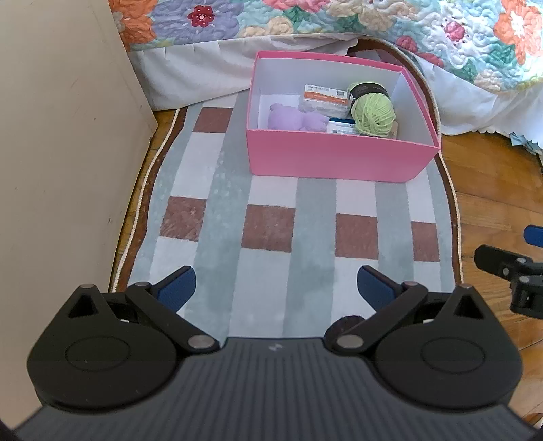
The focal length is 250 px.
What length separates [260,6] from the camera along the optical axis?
35.3 centimetres

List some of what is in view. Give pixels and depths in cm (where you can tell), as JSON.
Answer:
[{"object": "orange-and-white packet", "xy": [326, 98], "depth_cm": 40.0}, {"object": "pink box", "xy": [339, 159], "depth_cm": 34.7}, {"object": "blue-and-white packet", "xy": [341, 128]}, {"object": "rug", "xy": [272, 231], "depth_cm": 36.0}, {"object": "green yarn ball", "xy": [373, 114], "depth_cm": 35.7}, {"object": "beige panel", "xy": [61, 153], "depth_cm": 20.6}]

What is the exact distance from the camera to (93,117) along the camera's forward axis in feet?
0.833

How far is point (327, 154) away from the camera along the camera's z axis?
33.6 cm

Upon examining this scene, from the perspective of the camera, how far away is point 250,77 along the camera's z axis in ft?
1.487

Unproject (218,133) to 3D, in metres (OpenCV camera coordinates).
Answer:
(-0.099, -0.139, 0.432)

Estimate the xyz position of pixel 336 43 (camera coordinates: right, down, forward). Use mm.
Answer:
(127, -342, 425)

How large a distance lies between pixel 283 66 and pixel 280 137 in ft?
0.646

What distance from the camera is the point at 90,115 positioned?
245mm

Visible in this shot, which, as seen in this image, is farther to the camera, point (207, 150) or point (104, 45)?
point (207, 150)

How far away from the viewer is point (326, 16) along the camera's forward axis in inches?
13.80

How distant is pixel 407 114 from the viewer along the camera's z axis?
1.286 feet

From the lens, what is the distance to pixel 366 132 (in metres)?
0.382

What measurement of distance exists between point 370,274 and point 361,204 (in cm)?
27.6

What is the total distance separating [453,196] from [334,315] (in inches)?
12.58

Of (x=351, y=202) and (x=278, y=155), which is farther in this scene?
(x=351, y=202)

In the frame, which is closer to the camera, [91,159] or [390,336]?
[390,336]

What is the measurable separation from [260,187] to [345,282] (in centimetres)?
18.9
